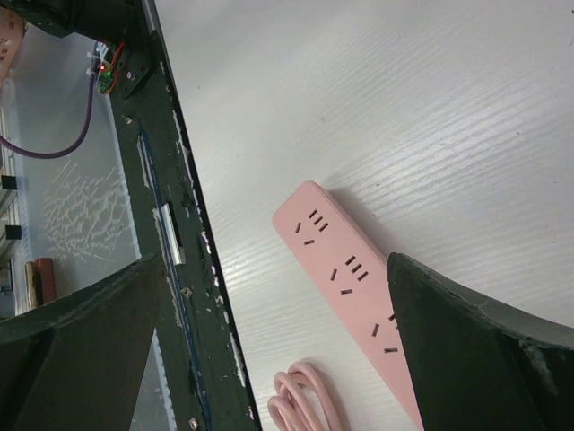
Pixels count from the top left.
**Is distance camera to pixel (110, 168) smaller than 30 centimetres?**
no

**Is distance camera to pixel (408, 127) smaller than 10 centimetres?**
no

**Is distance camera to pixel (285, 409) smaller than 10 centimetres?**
no

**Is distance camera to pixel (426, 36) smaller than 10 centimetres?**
no

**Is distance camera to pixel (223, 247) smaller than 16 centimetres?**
no

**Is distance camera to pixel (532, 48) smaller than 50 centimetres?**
yes

